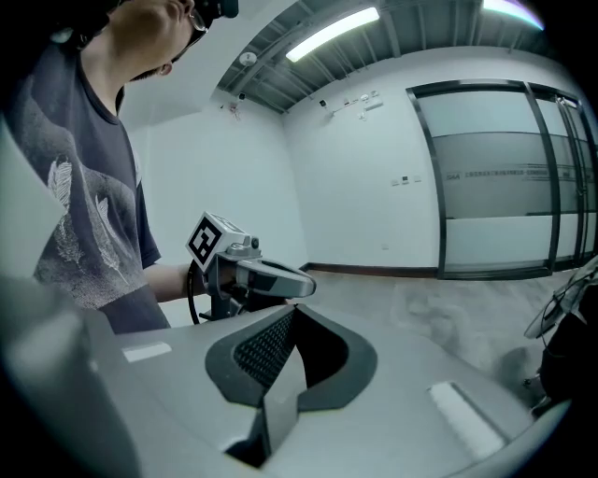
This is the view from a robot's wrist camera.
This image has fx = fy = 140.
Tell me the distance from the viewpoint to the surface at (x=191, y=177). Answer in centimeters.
approximately 131.8 centimeters

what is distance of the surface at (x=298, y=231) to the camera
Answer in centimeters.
approximately 266.8 centimeters

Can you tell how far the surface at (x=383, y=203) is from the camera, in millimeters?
approximately 1765 millimeters

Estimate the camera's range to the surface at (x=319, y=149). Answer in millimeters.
approximately 2233 millimeters

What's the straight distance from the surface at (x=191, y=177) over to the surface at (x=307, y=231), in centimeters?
approximately 205.4 centimeters

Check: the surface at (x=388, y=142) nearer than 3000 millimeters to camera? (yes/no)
yes

